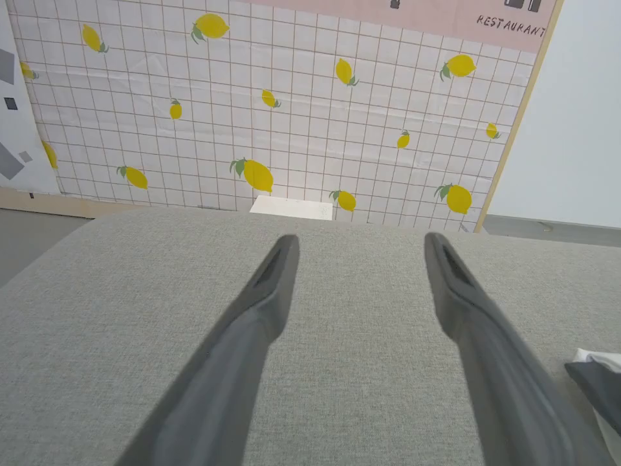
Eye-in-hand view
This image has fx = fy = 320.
Do you think the surface at [180, 279] or the surface at [23, 215] is closer to the camera? Answer: surface at [180, 279]
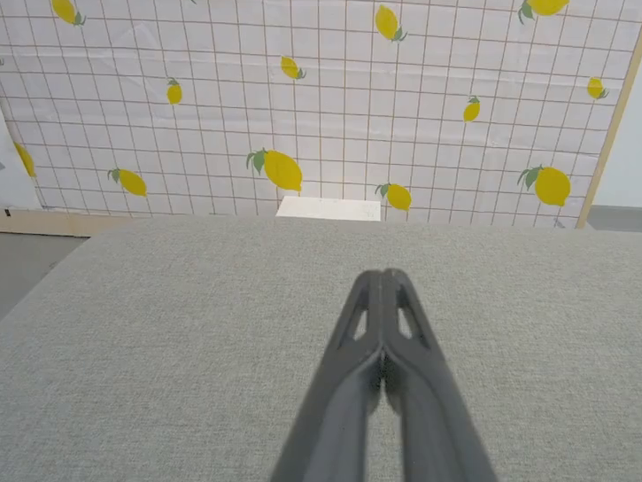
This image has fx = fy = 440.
Do you think the surface at [481, 413] or the surface at [147, 378] is closer to the camera? Answer: surface at [481, 413]
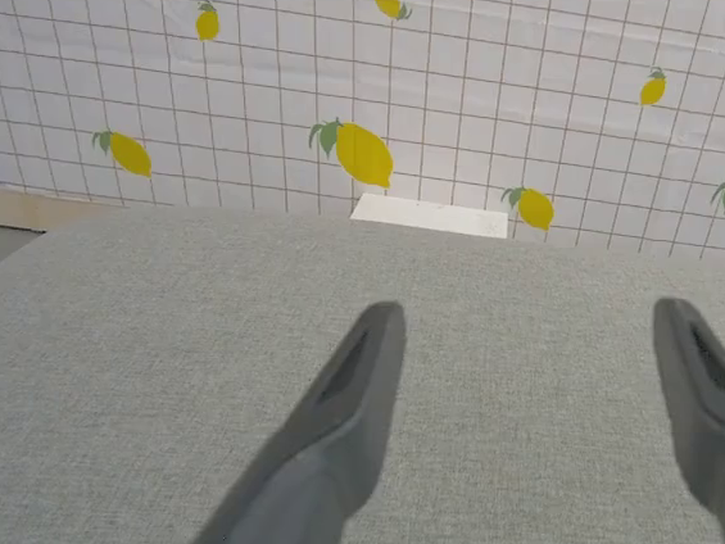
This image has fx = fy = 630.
Do you think the surface at [81, 49] or the surface at [588, 522] is closer to the camera? Answer: surface at [588, 522]
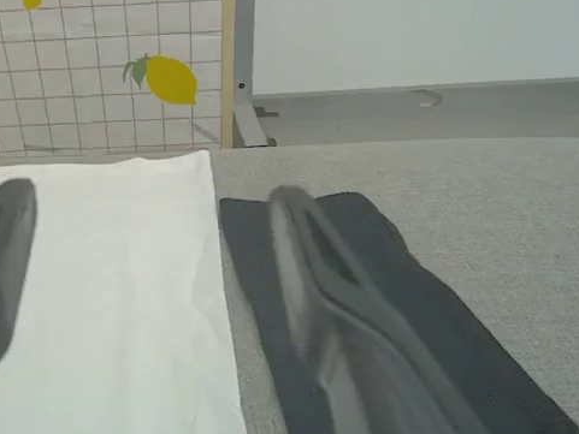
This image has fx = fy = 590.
Do you think the surface at [502, 61] or the surface at [114, 146] is closer to the camera? Answer: surface at [114, 146]
